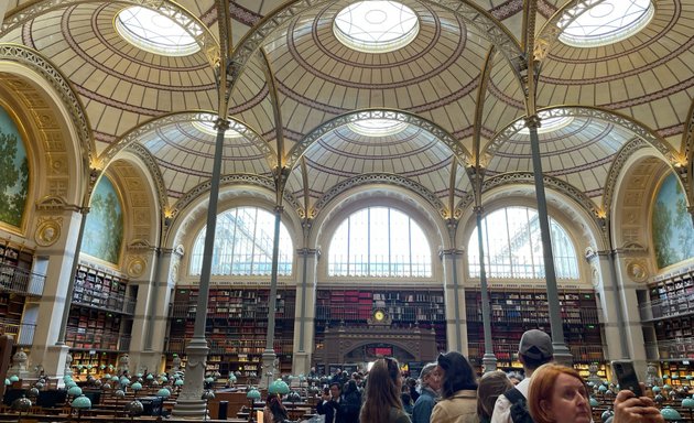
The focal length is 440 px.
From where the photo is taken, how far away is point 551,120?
866 inches

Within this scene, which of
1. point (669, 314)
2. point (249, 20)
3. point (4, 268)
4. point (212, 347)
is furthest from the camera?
point (212, 347)

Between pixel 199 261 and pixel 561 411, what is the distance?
87.8ft

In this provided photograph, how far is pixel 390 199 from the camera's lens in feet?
88.8

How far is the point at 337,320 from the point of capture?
2480 centimetres

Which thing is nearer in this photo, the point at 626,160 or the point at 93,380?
the point at 93,380

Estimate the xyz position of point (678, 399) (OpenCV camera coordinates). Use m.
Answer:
(10.31, 5.85, 13.70)

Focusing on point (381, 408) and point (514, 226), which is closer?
point (381, 408)

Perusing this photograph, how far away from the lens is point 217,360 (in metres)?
23.9

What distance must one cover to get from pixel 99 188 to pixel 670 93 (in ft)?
85.0

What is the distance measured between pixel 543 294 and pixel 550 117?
1193cm

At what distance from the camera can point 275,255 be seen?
18.1 m

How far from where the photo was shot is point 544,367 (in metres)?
1.83

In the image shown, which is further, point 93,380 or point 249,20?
point 93,380

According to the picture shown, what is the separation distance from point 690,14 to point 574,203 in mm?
11038

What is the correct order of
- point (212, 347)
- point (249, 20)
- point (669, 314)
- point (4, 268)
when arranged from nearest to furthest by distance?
point (249, 20) < point (4, 268) < point (669, 314) < point (212, 347)

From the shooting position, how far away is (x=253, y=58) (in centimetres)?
1712

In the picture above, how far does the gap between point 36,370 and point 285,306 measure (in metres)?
12.1

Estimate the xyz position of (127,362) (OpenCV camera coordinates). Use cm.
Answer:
(-1114, 767, 2230)

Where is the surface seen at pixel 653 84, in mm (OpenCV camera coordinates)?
(12527, -5195, 17969)

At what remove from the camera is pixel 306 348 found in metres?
23.3

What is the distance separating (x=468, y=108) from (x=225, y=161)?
44.4ft

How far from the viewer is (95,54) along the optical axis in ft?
56.6
